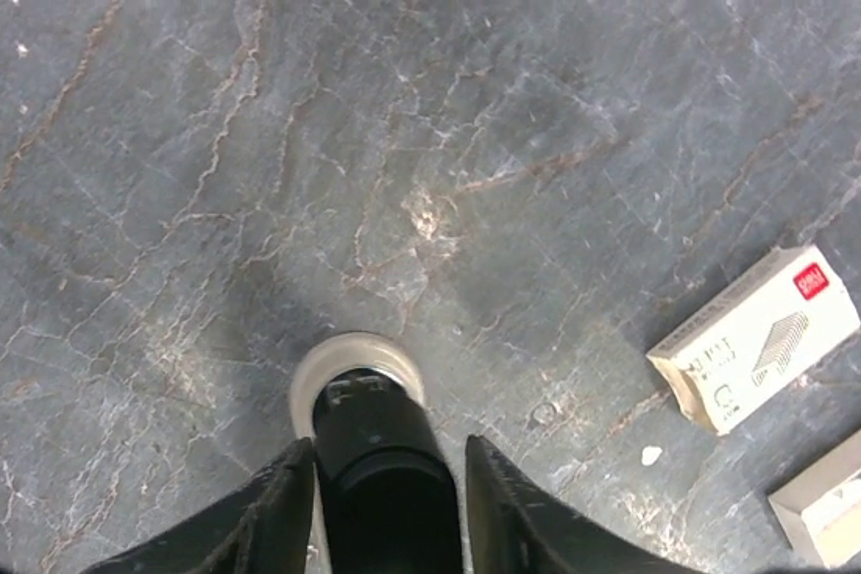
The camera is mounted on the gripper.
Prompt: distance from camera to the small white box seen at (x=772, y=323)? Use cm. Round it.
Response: 17

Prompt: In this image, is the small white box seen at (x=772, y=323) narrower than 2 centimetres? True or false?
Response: False

